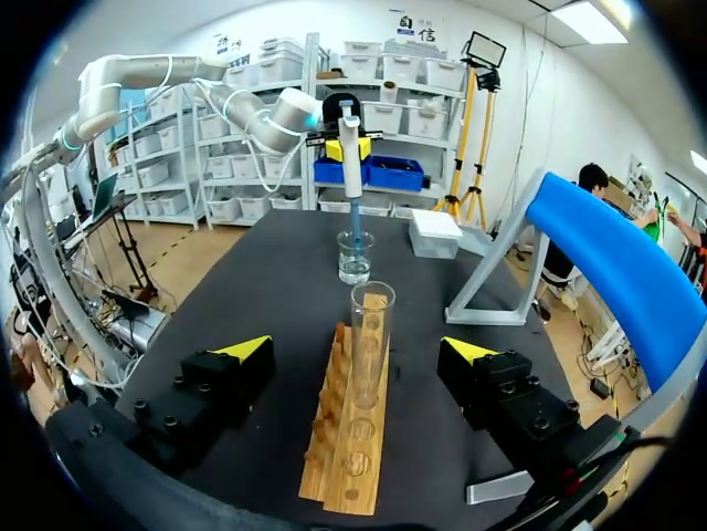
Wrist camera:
How far back from the lens is point column 472, row 247? I need it in millimetres.
522 millimetres, roughly.
the depth at the tube at column 370, row 337? I need it in millimetres.
About 113 millimetres from the camera.
Camera distance of the rack at column 351, row 444? I need it in millimetres.
Its depth is about 136 millimetres.
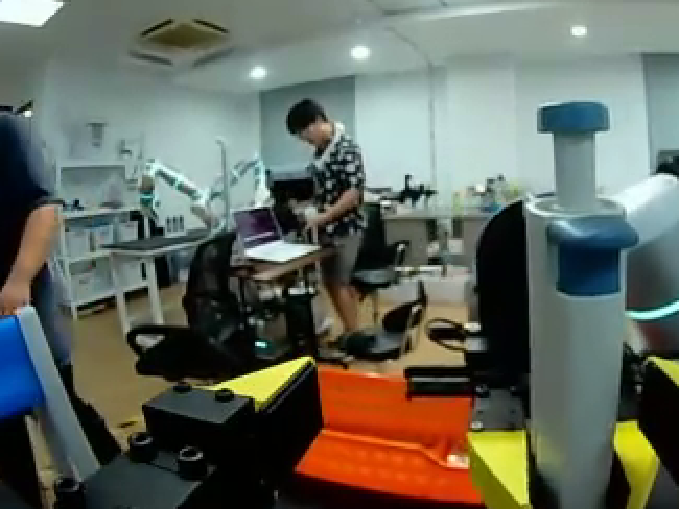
How far back from the lens is the pipette at column 579, row 372? I need it in millimetres.
91 millimetres, roughly.
the depth at point column 458, row 443? I need it in millimetres.
About 545 millimetres from the camera.
Camera distance of point column 228, row 226? I need it in millimetres.
Its depth is about 2969 millimetres.
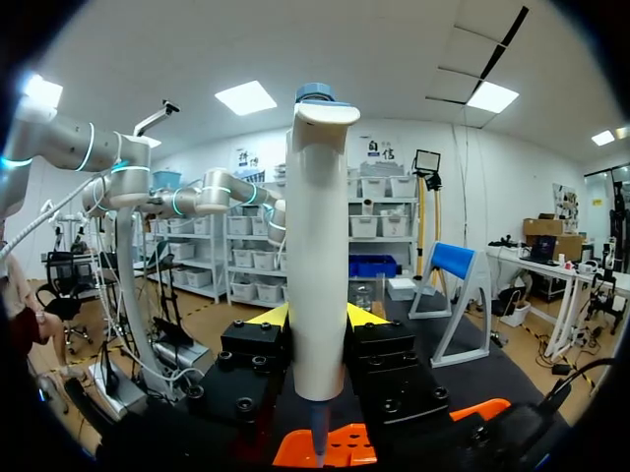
How far back from the lens is the pipette at column 319, row 257? I need it in millimetres.
79 millimetres, roughly.
the depth at point column 473, row 163? I need it in millimetres.
About 2319 millimetres from the camera.
Camera distance of point column 430, row 223? I need it in millimetres.
Its depth is about 2434 millimetres.
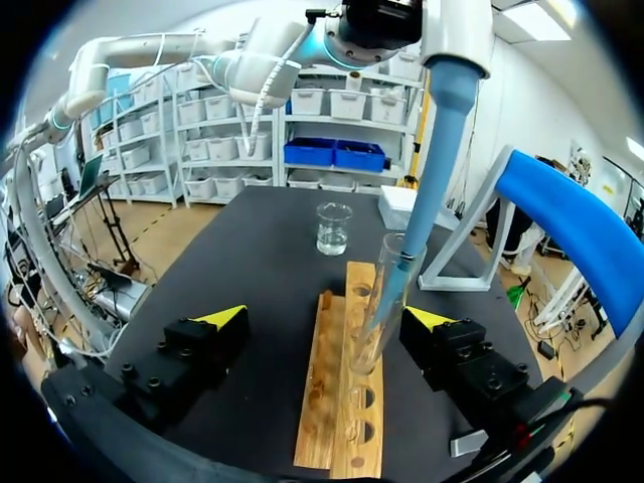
How far back from the lens is point column 222, row 100? I need it in millimetres.
1488 millimetres, roughly.
the depth at point column 156, row 250? I need it in millimetres.
About 1460 millimetres from the camera.
Camera distance of point column 261, row 320? I need it in millimetres.
Its depth is about 275 millimetres.
